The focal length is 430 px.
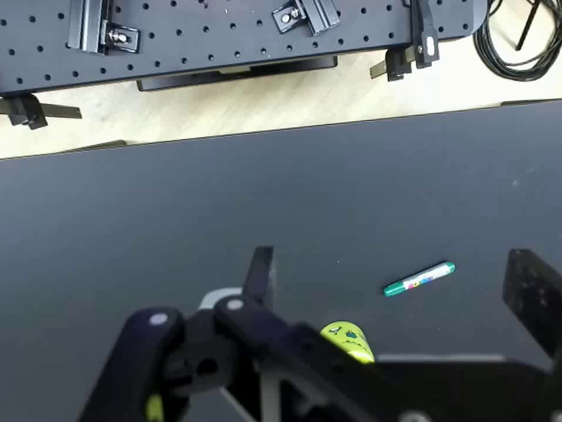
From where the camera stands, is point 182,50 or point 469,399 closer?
point 469,399

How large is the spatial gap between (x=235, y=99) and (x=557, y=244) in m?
0.989

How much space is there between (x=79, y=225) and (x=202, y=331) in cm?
61.2

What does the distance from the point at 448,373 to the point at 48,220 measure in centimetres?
68.1

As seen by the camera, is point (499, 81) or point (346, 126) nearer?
point (346, 126)

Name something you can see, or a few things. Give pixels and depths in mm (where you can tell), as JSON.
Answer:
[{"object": "cup", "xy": [349, 340]}, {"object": "marker", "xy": [419, 278], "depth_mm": 670}]

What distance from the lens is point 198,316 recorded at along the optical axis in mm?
121

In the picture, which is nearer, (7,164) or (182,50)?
(182,50)

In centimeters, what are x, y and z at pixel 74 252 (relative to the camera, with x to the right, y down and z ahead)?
(-30.9, 6.2, 67.0)

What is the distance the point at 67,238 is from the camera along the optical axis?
66.4 centimetres

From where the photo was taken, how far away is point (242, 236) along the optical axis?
666mm

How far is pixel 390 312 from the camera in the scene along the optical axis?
70.1cm

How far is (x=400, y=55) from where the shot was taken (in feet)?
1.771

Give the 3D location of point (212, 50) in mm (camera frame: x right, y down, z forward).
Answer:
(-78, -184, 501)

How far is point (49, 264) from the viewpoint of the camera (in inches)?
26.50

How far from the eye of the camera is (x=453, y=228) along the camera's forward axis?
669 millimetres

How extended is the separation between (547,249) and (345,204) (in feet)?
1.146

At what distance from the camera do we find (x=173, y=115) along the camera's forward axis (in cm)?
136.6
